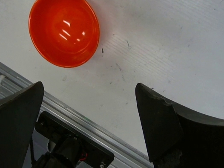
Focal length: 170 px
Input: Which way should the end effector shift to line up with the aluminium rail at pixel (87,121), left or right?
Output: Left
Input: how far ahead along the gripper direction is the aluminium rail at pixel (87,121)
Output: 6.0 centimetres
